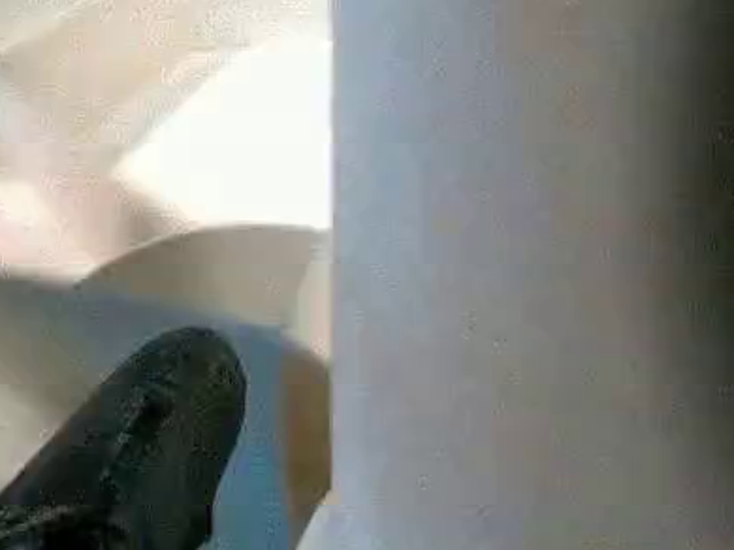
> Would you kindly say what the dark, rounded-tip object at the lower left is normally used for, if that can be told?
Unclear from this view
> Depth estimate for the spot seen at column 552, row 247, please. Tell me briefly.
49 mm or so.
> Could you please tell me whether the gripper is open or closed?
It can't be clearly determined
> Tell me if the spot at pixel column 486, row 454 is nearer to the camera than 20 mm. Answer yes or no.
no
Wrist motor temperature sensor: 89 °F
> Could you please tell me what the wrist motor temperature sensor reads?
The wrist motor temperature sensor reads 89 °F.
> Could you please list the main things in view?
Dark rounded-tip object, large grey surface, curved beige shape, bright white patch
